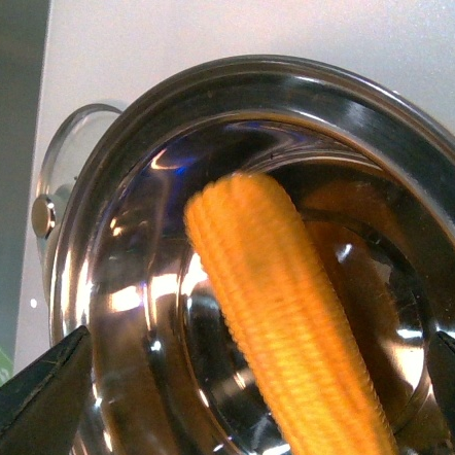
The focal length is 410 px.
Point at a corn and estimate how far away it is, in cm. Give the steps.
Location: (258, 338)
Endpoints: (248, 363), (347, 320)
Size in the image = sqrt((347 - 248)^2 + (363 - 320)^2) = 108 px
Physical size ≈ 4.9 cm
Distance = focal length * physical size / size in the image = 410 * 4.9 / 108 = 18.6 cm
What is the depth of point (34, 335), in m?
0.524
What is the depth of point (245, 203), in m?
0.182
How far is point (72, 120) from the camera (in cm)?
41.4
